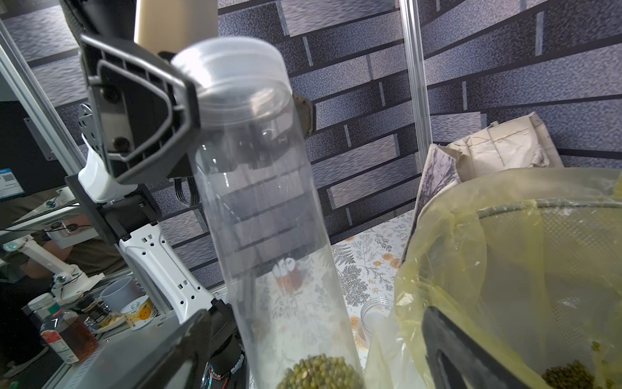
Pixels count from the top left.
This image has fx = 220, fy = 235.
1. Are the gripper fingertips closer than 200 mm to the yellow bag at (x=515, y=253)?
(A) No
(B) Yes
A
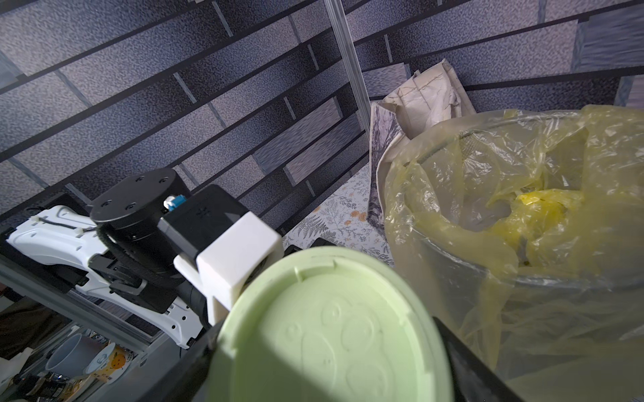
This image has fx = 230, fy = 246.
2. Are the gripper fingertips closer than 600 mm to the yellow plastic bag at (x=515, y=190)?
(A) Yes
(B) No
A
